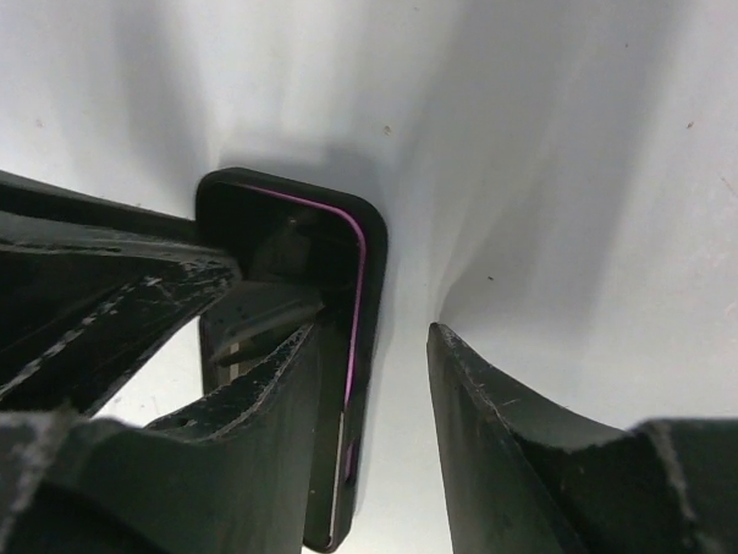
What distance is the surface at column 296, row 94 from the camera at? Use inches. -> 6.1
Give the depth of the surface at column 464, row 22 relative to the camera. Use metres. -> 0.124
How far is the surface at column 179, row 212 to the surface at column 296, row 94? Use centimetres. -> 7.8
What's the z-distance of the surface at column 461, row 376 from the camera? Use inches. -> 3.9
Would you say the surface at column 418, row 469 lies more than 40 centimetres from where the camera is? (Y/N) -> N.
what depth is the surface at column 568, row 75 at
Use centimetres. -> 11.6
